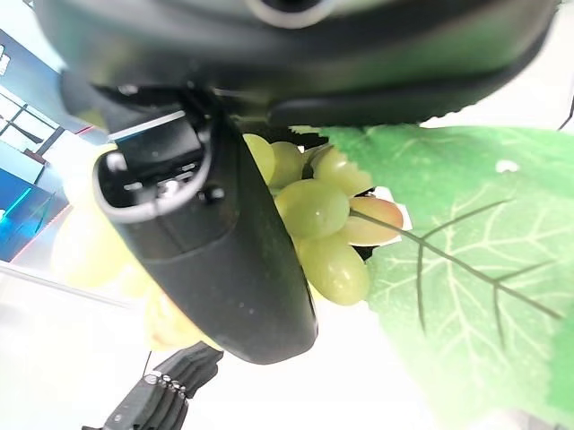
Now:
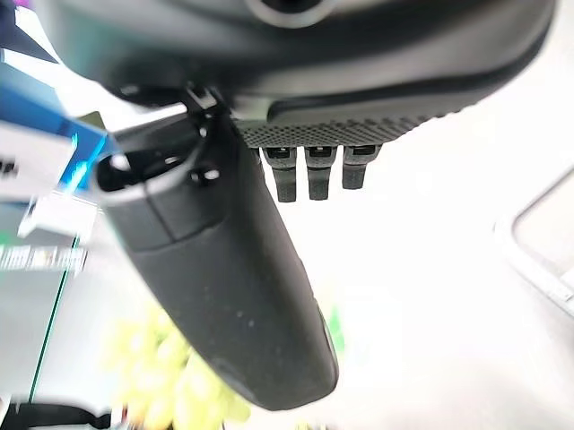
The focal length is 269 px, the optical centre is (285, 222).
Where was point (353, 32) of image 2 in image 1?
on the gripper
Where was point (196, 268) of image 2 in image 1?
on the gripper
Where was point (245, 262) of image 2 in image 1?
on the gripper
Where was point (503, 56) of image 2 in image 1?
on the gripper
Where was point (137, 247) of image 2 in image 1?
on the gripper
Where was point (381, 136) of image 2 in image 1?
moved
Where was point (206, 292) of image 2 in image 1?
on the gripper
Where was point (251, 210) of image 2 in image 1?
on the gripper
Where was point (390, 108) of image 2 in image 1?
on the gripper
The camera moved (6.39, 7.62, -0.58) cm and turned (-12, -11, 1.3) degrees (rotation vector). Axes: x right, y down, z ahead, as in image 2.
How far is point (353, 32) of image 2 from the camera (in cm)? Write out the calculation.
Match in image 1: it moves with the camera, so can't triangulate
Depth ~ 3.9 cm
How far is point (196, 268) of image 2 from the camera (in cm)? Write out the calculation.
Match in image 1: it moves with the camera, so can't triangulate
Depth ~ 6.2 cm
